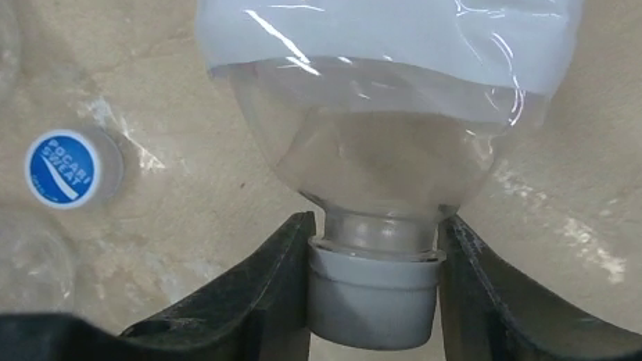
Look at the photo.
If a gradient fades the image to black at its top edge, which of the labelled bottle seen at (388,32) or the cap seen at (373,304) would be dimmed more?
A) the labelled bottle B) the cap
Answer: A
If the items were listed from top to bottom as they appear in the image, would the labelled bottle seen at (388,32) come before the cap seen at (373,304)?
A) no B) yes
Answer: B
